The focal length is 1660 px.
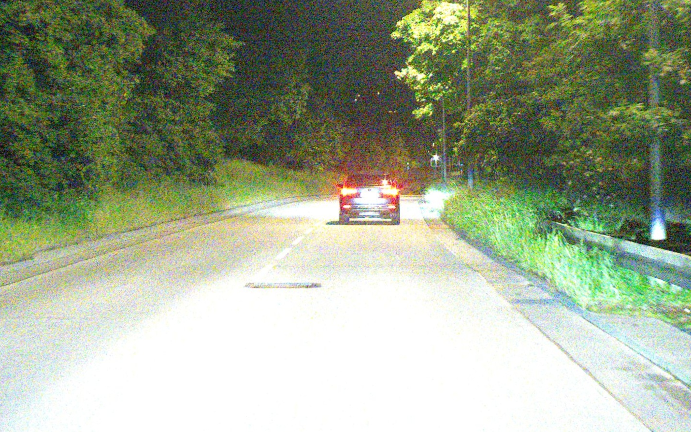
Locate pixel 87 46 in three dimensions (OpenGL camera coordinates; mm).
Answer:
(-4955, 3241, -31927)

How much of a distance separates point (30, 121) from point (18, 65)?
1.08 m

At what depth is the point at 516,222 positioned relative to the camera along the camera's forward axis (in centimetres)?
2885

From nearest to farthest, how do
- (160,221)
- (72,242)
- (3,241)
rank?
(3,241), (72,242), (160,221)

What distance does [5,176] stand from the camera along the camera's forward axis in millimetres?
29948

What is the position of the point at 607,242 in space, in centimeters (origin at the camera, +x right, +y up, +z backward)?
(321, -32, -2025)

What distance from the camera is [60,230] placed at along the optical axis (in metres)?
28.7

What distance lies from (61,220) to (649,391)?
62.8 ft

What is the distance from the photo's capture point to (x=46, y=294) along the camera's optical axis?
64.0 ft

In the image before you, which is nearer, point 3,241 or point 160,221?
point 3,241

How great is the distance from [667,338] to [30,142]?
18.3m

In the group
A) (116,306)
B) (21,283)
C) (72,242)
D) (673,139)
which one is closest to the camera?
(673,139)

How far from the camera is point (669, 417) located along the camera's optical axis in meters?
10.3

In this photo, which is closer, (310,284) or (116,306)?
(116,306)

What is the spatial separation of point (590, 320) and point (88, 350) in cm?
523

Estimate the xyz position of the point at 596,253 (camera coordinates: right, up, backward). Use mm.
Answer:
(2984, -450, -19672)

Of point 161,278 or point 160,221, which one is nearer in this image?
point 161,278

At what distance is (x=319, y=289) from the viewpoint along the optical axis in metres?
20.6

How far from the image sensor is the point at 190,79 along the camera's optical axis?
51567 mm

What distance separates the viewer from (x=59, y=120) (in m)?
29.5

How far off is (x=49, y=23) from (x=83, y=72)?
2.65 meters

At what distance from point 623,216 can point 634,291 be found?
5.60 m

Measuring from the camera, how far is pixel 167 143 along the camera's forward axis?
1994 inches
